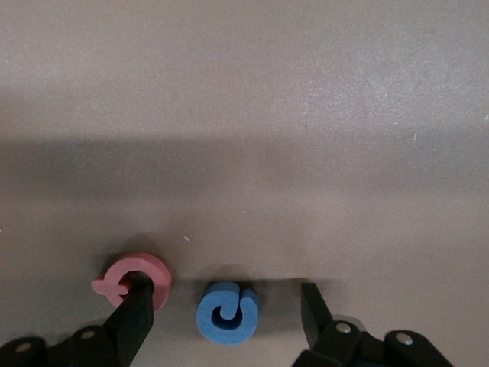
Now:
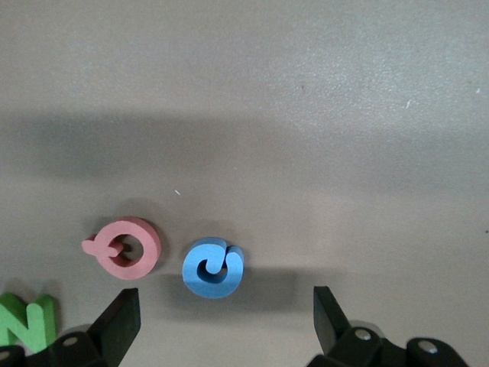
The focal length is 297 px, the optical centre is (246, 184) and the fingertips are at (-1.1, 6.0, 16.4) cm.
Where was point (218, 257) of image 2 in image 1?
[232, 303]
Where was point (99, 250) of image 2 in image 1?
[109, 289]
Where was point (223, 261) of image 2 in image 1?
[237, 307]
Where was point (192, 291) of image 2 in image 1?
[208, 338]
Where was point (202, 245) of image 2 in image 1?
[215, 292]
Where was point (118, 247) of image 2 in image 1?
[128, 285]
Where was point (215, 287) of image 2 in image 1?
[230, 333]
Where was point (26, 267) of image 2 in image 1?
[36, 310]
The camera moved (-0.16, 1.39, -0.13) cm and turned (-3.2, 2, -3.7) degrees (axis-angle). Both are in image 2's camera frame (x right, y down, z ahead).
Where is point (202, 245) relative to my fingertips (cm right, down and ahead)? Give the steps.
Match in image 1: (215, 292)
Lens distortion: small
Without the rotation = (215, 292) rotated by (3.2, -2, 3.7) degrees = (199, 272)
Parallax in y = 272 − 245 = 27 px
Pixels from centre = 272 − 184 = 88 px
Depth = (focal length × move down − pixels from centre × move ahead) / parallax = (297 × 1.39 − 88 × (-0.13)) / 27 = (412.83 − (-11.44)) / 27 = 424.27 / 27 = 15.7 cm
Right of the camera = (x − centre x) × depth / focal length = (202 − 246) × 15.7 / 297 = -2.3 cm
Down from the camera = (y − centre y) × depth / focal length = (245 − 184) × 15.7 / 297 = 3.2 cm
Offset = (right, down, depth) − fingertips = (-2.3, 3.2, 15.7) − (-1.1, 6.0, 16.4) = (-1.2, -2.8, -0.7) cm
Between the fingers? no
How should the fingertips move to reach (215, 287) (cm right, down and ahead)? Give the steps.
Match in image 1: (230, 333)
Lens distortion: small, but the point shifts too little to triangulate reliably
Estimated depth ≈ 15.2 cm
Right of the camera = (x − centre x) × depth / focal length = (215 − 246) × 15.2 / 297 = -1.6 cm
Down from the camera = (y − centre y) × depth / focal length = (287 − 184) × 15.2 / 297 = 5.3 cm
Offset = (right, down, depth) − fingertips = (-1.6, 5.3, 15.2) − (-1.1, 6.0, 16.4) = (-0.5, -0.7, -1.2) cm
Between the fingers? yes
